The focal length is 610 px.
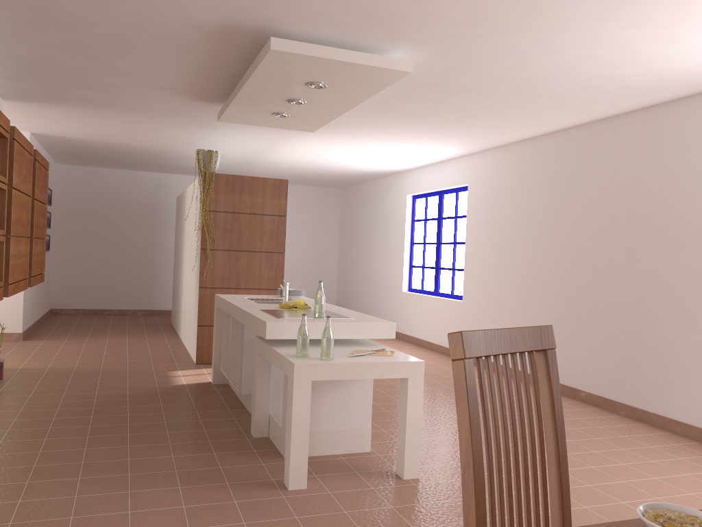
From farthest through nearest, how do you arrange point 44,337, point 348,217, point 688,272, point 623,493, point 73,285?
point 348,217 > point 73,285 > point 44,337 > point 688,272 > point 623,493

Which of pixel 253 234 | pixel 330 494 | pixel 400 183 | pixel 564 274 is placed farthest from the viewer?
pixel 400 183

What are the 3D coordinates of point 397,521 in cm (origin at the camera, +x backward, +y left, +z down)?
(-278, -21, 118)

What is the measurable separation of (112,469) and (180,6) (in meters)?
2.51

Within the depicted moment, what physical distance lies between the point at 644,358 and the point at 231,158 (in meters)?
5.92

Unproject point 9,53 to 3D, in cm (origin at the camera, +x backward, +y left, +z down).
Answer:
(-422, 237, -146)

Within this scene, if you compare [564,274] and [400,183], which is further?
[400,183]

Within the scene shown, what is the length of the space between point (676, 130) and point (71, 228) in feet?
29.8

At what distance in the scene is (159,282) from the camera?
1069 cm

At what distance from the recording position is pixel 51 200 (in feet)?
31.1

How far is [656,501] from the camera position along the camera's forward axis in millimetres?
3164

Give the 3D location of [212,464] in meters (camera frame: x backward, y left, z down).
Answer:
(-3.41, 0.78, 1.12)

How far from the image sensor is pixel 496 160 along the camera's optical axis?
684 centimetres

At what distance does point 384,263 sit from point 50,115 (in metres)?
5.22

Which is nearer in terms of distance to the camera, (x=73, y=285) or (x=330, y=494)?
(x=330, y=494)

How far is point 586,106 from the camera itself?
493cm

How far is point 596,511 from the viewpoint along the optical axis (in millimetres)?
2994

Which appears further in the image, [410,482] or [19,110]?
[19,110]

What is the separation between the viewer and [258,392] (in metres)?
3.93

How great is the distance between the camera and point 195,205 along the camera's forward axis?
702 cm

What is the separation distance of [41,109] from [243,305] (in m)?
3.22

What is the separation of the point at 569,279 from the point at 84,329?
647 cm

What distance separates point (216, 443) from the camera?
3.77 metres
